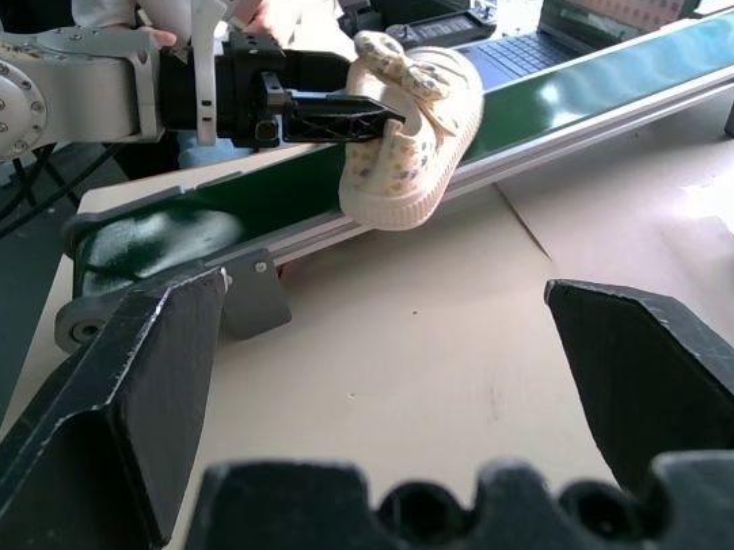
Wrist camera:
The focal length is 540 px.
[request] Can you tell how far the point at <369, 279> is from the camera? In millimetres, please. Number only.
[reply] 363
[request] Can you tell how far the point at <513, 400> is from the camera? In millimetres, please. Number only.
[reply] 284
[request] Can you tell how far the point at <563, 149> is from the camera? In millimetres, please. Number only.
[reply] 371
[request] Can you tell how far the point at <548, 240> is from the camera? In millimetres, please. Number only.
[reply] 370
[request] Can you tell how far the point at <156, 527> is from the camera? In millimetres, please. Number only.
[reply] 66
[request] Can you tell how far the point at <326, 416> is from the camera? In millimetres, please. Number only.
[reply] 292
